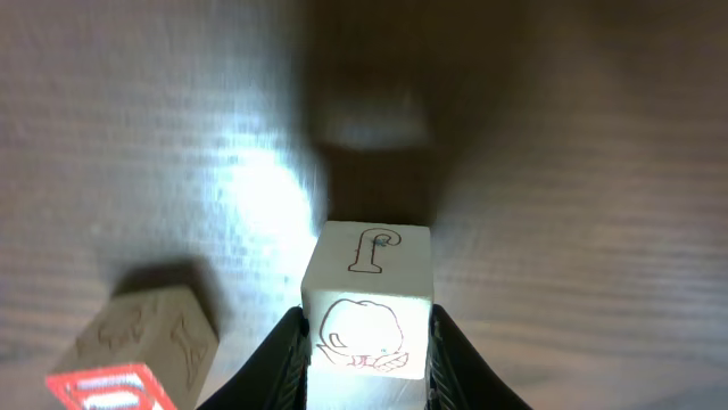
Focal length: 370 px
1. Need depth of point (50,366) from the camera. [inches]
The camera is 5.5 inches from point (50,366).
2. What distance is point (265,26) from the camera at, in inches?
Around 3.2 inches.
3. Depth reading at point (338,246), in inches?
I'd estimate 3.7 inches.
